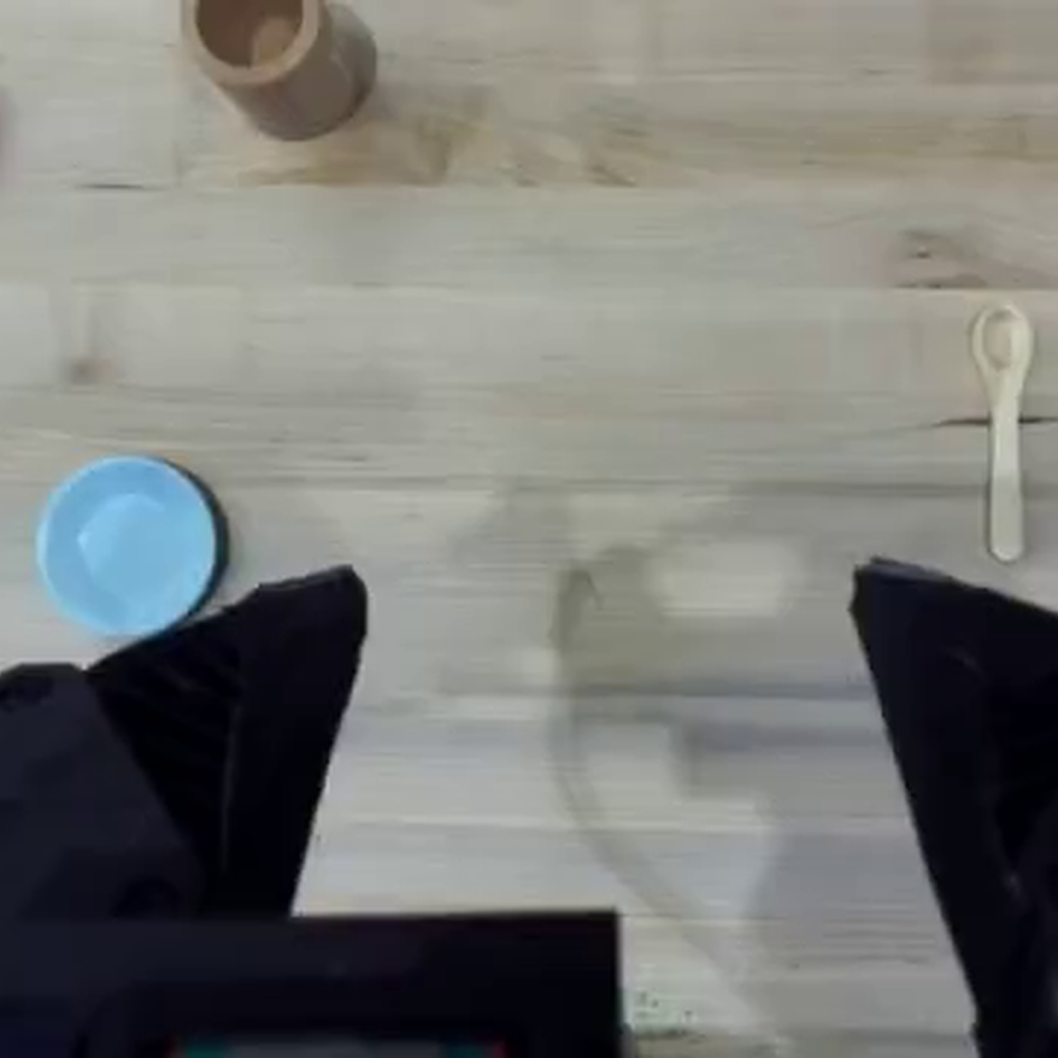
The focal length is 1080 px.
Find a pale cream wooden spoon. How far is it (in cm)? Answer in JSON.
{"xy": [1003, 327], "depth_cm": 46.8}
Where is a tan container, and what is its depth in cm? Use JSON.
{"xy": [283, 48], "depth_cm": 45.9}
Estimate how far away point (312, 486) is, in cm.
47.7
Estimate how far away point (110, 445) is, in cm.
48.1
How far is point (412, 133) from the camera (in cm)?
48.2
